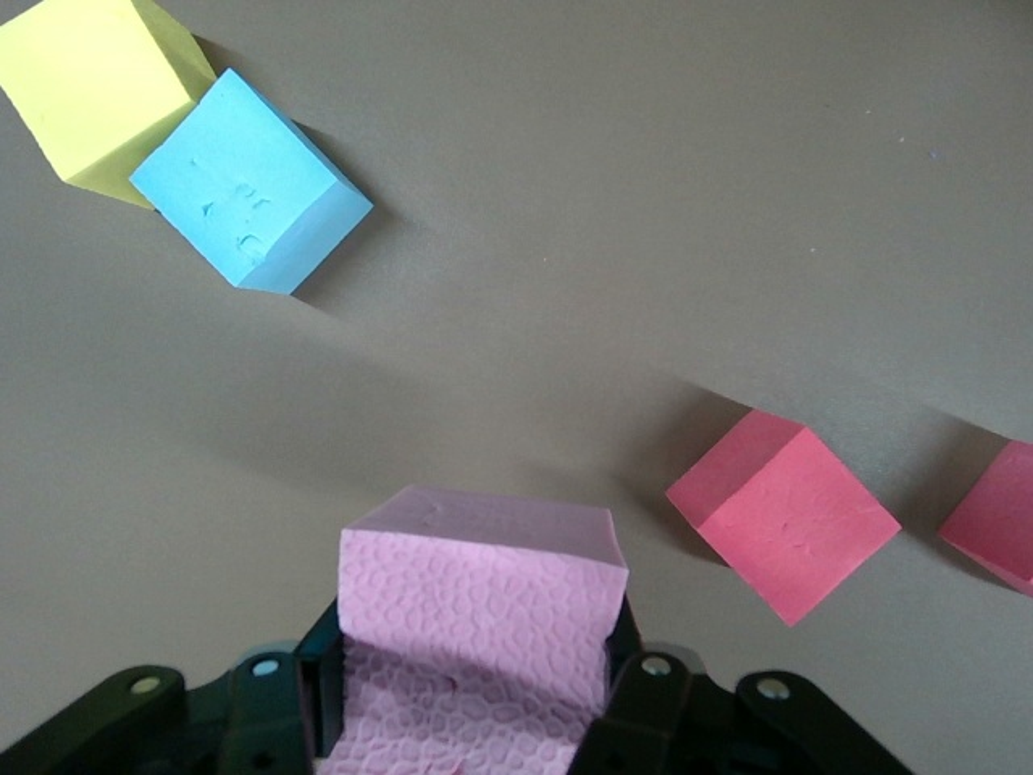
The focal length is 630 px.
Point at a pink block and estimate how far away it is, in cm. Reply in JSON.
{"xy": [769, 496], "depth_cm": 25.3}
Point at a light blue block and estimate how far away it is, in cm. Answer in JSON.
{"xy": [234, 178], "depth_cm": 24.5}
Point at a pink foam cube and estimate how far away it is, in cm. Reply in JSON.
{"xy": [478, 601], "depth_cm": 12.5}
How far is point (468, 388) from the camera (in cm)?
31.2
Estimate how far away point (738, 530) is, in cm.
25.5
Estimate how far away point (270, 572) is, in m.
0.324
